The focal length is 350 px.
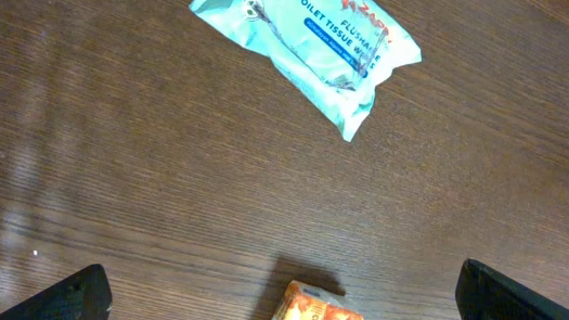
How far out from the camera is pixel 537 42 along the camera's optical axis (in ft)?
0.901

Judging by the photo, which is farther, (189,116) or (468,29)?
(468,29)

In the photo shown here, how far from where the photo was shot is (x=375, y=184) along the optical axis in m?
0.259

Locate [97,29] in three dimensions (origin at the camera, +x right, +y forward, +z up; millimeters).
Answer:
(-112, 209, 78)

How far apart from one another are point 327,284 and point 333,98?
137 millimetres

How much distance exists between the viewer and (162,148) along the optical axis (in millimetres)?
225

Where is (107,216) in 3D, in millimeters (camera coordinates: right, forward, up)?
(-112, 222, -36)

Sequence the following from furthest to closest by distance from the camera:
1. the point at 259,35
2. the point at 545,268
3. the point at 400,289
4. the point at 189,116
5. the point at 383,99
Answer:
the point at 545,268 → the point at 400,289 → the point at 383,99 → the point at 189,116 → the point at 259,35

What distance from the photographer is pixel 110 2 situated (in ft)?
0.686

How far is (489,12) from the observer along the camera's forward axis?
0.263 metres

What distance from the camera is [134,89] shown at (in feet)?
0.713

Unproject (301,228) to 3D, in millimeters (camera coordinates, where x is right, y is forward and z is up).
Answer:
(12, 251, -49)

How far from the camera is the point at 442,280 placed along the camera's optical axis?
0.923 feet

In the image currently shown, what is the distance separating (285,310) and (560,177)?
0.842 ft

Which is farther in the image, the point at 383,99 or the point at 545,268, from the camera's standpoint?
the point at 545,268

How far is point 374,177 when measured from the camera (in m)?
0.258

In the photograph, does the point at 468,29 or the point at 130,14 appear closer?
the point at 130,14

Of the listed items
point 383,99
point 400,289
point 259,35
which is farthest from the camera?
point 400,289

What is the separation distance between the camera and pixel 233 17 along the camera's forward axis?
0.201m

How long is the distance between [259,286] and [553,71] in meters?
0.288

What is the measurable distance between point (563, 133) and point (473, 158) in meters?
0.089

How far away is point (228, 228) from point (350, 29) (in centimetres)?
14.8

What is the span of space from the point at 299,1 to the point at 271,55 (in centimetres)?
3.4
